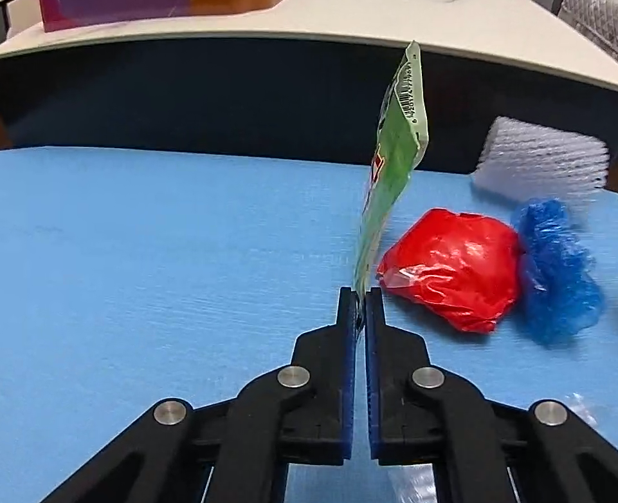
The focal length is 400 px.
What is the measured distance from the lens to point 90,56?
0.251 meters

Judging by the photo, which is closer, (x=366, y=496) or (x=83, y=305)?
(x=366, y=496)

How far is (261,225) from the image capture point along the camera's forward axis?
0.806 ft

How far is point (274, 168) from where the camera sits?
28.3 cm

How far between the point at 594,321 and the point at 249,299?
0.601 feet

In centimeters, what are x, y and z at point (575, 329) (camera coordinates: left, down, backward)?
(-13.6, 4.5, -17.0)

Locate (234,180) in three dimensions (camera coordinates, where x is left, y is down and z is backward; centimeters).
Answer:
(5.3, -4.9, -27.4)

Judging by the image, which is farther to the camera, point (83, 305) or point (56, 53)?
point (56, 53)

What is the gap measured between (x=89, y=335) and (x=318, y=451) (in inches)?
6.88

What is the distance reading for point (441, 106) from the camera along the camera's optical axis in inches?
9.31

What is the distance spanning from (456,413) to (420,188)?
0.706 ft

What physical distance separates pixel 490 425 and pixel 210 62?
0.262m

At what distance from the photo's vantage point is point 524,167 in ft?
0.732

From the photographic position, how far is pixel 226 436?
0.065 meters

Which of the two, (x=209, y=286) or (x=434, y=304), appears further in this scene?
(x=209, y=286)

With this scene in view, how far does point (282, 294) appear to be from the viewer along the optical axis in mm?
212

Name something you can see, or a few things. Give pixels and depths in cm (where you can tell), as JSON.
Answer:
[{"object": "clear wrapper", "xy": [417, 489]}, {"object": "red bag", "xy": [452, 270], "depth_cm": 18.9}, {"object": "blue bag", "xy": [558, 270], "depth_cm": 16.2}, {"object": "blue mat", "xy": [105, 270], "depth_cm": 22.3}, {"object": "green pouch", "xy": [394, 167], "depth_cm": 11.2}]

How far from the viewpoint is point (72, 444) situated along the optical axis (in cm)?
15.1
